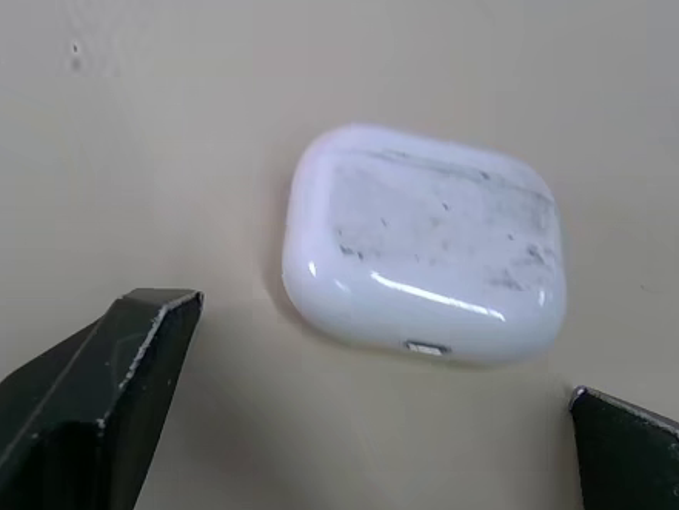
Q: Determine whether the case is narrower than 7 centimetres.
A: Yes.
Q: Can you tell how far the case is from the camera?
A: About 9.3 centimetres.
